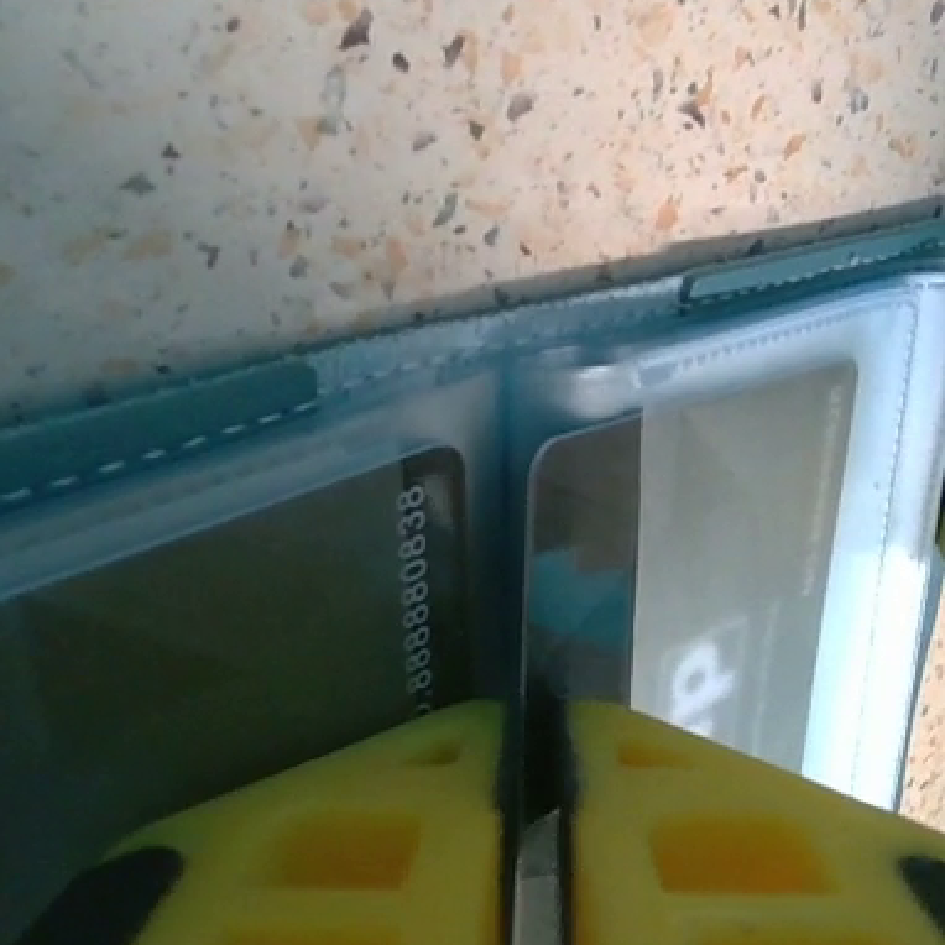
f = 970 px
Q1. Is the grey credit card at [686, 515] positioned less than 0.7 inches from the arm's fingertips? (Y/N)
A1. N.

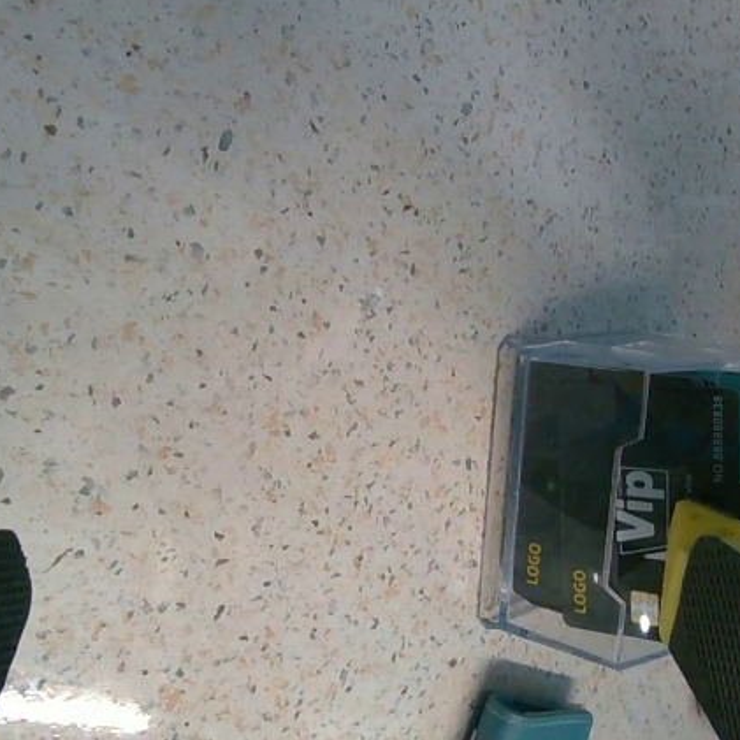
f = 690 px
Q2. Is the box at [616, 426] positioned less than 4 inches from the arm's fingertips? (Y/N)
A2. N.

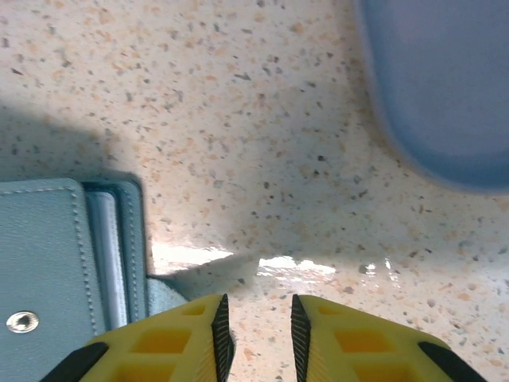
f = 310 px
Q3. Is the small blue folding wallet positioned less than 1 inch from the arm's fingertips? (Y/N)
A3. N.

